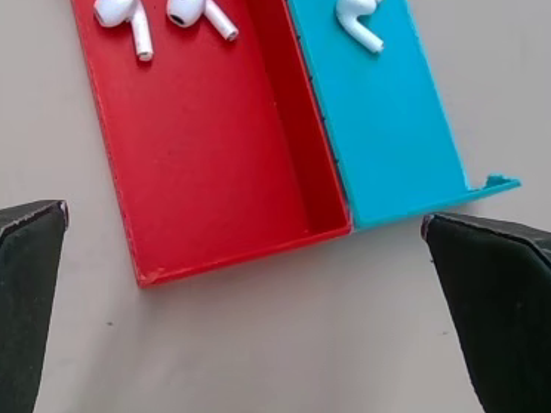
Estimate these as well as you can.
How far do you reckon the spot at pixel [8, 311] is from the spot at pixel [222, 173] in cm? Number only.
15.2
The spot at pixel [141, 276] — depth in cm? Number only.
19.7
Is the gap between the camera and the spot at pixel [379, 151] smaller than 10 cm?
No
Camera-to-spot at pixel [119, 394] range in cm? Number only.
19.3
